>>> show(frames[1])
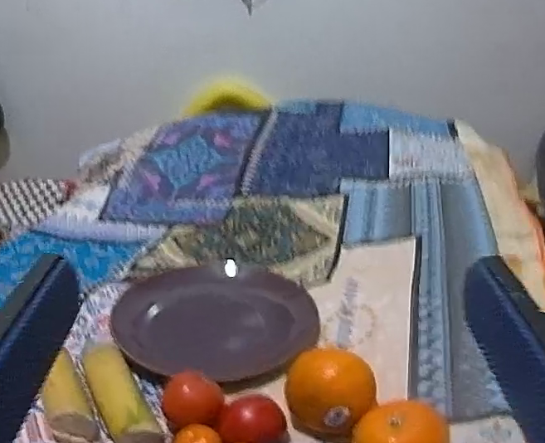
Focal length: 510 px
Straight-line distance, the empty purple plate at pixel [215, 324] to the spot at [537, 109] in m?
Estimated: 1.54 m.
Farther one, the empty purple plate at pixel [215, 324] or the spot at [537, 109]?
The spot at [537, 109] is more distant.
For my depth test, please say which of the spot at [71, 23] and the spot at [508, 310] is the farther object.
The spot at [71, 23], it's more distant.
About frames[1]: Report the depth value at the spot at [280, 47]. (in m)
1.56 m or so.
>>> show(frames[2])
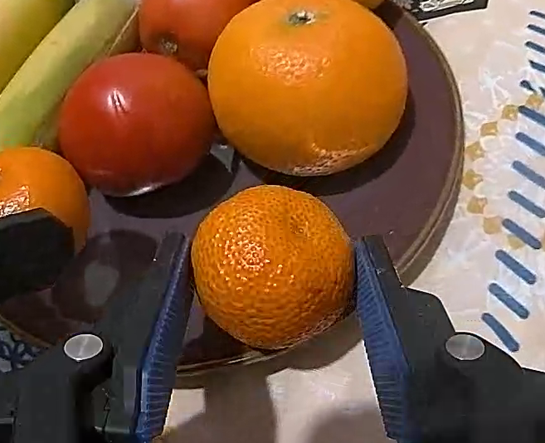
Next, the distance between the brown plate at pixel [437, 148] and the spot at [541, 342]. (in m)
That's roughly 0.07 m.
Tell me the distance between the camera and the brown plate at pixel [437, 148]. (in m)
Approximately 0.16 m.
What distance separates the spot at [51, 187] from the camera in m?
That's 0.12 m.
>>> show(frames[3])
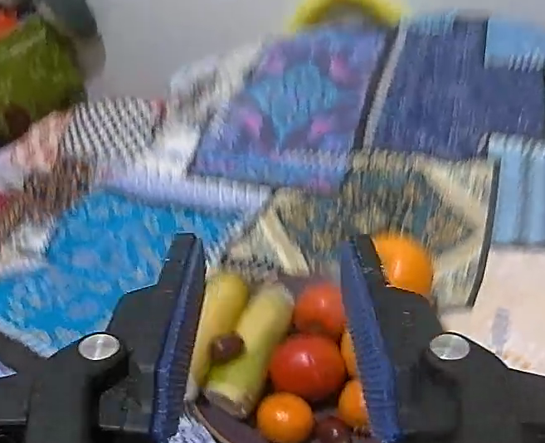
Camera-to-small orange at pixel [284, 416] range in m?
Somewhere near 0.31 m.
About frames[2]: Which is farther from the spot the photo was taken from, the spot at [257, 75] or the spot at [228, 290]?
The spot at [257, 75] sits farther back.
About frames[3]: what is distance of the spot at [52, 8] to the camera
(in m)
Looks like 1.49 m.
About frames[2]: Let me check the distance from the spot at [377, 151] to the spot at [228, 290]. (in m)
About 0.07 m, straight-line.
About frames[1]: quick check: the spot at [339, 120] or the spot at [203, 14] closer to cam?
The spot at [339, 120] is closest.
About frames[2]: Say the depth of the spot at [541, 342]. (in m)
Estimated at 0.12 m.
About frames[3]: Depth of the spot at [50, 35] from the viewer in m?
Maybe 1.55 m.
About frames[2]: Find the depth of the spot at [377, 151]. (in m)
Approximately 0.16 m.
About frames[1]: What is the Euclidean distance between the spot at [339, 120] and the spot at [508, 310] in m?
My estimate is 0.79 m.
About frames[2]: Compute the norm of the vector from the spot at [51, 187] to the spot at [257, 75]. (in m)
Estimated: 0.07 m.
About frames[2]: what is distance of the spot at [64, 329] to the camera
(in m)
0.14 m.
